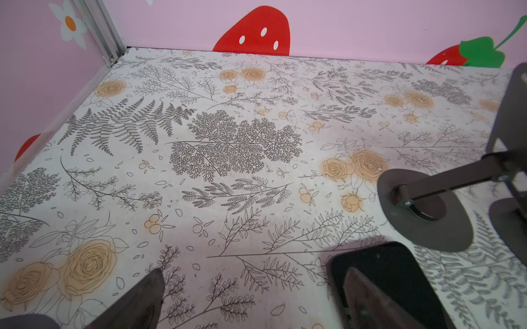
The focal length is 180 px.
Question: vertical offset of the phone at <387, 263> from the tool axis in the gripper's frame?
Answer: Down by 38 mm

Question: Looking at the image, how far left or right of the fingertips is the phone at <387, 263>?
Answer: Right by 105 mm

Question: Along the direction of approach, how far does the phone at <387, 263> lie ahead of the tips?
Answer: 38 mm

